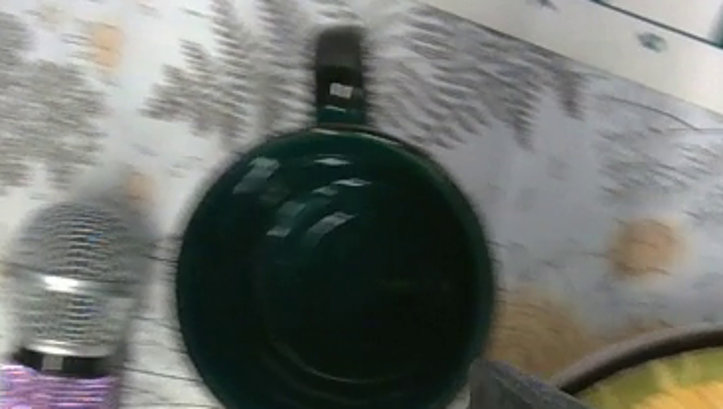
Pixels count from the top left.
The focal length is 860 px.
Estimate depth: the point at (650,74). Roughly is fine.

12 inches

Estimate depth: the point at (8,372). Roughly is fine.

11 inches

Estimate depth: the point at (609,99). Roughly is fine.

12 inches

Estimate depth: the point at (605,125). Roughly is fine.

12 inches

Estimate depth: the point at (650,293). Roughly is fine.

12 inches

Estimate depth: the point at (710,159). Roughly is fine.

12 inches

